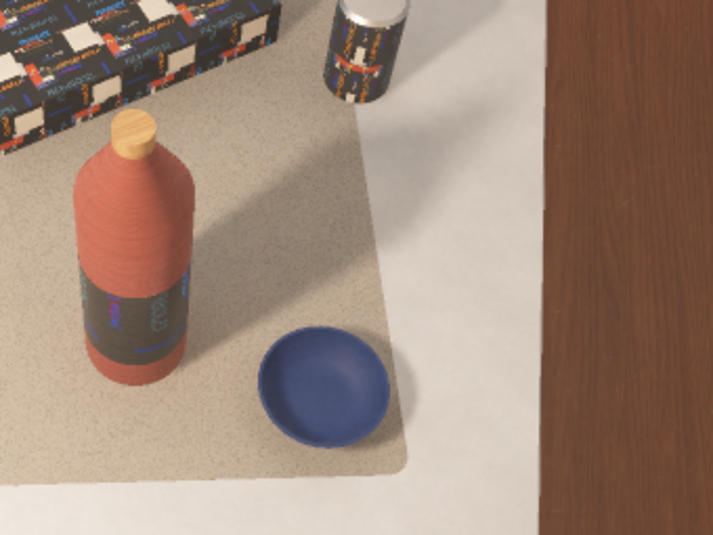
* **the can at <365, 38> / the bottle at <135, 252> distance (mm):** 386
* **how much farther the box at <97, 22> is than the bottle at <135, 252> (mm):** 310
* **est. distance the box at <97, 22> to pixel <103, 177> (mm):** 390
* **shallower of pixel <219, 282> and pixel <95, 303>:** pixel <95, 303>
* **depth at the can at <365, 38> (mm):** 1151
* **pixel <380, 80> distance from viewpoint (mm):** 1213
* **pixel <22, 139> observed depth (mm):** 1145
